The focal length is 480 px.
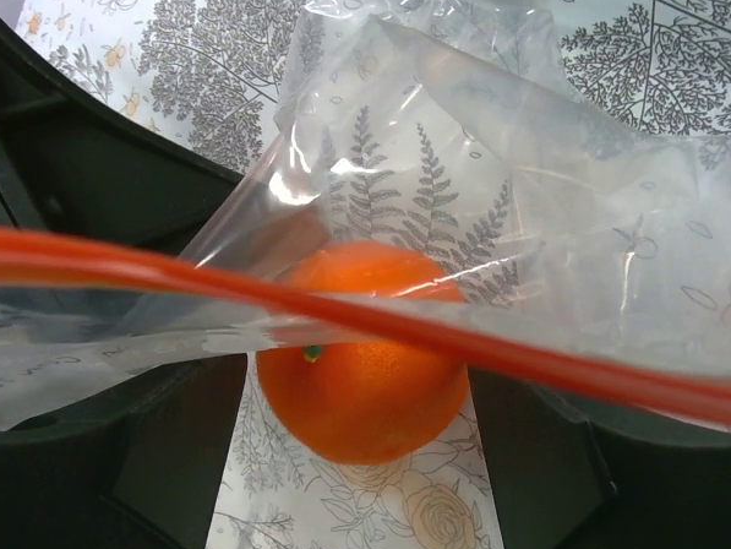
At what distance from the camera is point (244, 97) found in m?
0.248

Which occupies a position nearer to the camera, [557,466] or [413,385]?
[557,466]

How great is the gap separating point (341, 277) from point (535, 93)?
9.7 centimetres

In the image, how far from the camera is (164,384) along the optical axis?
0.311 ft

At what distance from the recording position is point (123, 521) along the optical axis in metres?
0.073

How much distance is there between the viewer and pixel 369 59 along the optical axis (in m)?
0.206

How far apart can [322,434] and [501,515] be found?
0.054 metres

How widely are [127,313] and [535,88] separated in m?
0.149

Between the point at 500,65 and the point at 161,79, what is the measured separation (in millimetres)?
211

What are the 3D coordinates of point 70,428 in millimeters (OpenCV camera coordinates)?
(-43, 22, 69)

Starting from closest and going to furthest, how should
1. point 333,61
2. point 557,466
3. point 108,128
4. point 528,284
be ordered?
1. point 557,466
2. point 108,128
3. point 528,284
4. point 333,61

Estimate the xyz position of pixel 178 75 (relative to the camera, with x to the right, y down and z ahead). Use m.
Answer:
(-0.110, -0.117, 0.280)

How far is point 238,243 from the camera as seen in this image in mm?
146

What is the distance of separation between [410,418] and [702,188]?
109mm

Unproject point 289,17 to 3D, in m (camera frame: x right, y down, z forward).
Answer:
(-0.037, -0.126, 0.234)

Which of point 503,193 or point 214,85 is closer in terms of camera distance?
point 503,193

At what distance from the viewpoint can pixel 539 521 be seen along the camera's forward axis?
0.091 metres

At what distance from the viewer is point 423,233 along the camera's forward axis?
189 millimetres

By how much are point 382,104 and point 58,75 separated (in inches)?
4.80

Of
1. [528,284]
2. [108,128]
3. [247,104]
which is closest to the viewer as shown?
[108,128]

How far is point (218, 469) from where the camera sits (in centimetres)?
12.2

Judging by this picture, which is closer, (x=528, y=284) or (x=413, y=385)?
(x=413, y=385)

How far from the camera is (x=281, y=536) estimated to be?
218 mm
